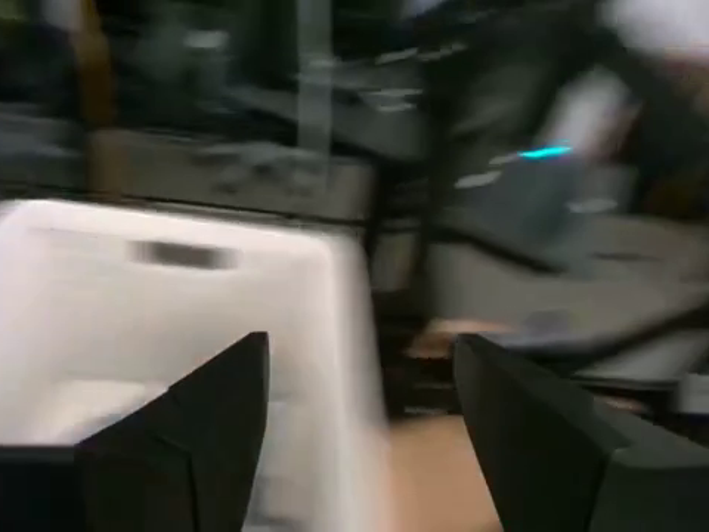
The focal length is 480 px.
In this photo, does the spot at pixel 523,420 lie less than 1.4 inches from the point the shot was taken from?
No
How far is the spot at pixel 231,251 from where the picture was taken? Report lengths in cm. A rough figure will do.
40 centimetres
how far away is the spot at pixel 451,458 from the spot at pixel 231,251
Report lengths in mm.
319 millimetres
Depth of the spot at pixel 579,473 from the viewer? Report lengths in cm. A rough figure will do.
7 centimetres
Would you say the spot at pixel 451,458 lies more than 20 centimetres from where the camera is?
Yes
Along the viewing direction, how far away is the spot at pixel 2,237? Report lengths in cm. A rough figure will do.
37 centimetres
